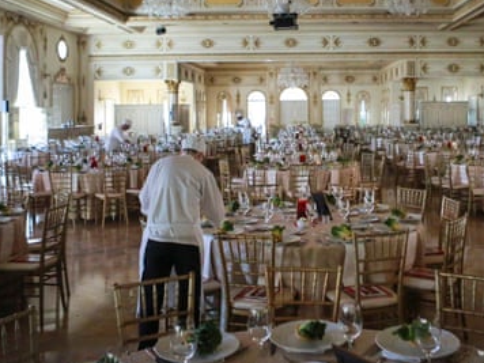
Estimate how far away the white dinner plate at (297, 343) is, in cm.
226.0
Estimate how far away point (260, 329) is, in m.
2.133
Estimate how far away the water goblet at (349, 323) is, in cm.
208.6
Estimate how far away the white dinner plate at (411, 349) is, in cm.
218.6
